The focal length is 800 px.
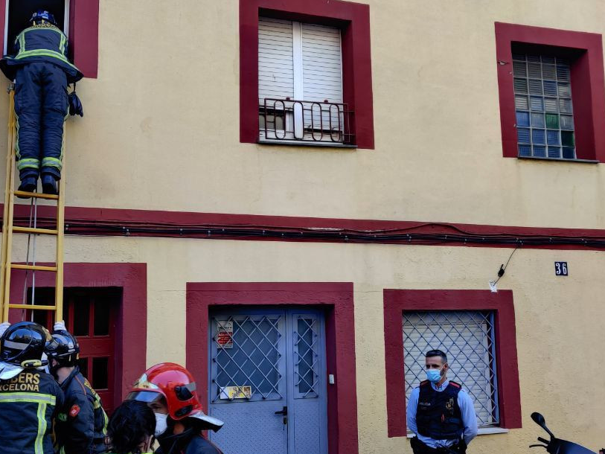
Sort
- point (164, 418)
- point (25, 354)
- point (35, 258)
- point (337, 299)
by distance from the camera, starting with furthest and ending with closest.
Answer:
point (337, 299), point (35, 258), point (25, 354), point (164, 418)

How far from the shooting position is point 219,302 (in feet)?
24.9

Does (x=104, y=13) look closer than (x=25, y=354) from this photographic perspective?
No

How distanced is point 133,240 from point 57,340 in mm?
1997

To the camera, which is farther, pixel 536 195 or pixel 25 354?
pixel 536 195

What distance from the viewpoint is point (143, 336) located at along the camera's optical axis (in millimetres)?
7213

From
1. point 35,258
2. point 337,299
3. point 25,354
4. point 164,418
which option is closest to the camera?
point 164,418

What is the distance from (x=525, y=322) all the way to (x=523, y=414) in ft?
3.22

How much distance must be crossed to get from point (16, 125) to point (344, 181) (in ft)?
10.9

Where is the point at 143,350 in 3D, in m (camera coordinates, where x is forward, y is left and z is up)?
(7.21, 1.44, -1.11)

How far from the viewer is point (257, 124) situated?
26.2 feet

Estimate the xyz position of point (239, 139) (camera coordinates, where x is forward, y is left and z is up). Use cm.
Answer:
(788, 62, 87)

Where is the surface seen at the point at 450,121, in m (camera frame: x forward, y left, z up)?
(8.93, -1.65, 1.18)

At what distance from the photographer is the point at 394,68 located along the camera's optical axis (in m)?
8.74

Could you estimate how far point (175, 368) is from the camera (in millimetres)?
4363

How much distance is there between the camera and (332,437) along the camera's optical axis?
26.4 feet

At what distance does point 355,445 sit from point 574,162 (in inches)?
165

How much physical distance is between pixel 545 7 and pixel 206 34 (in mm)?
4325

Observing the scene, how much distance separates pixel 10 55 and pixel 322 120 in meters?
3.29

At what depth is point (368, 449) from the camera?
8.02 metres

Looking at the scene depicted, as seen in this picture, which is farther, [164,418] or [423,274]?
[423,274]

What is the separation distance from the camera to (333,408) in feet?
26.3

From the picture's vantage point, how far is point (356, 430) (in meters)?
7.98
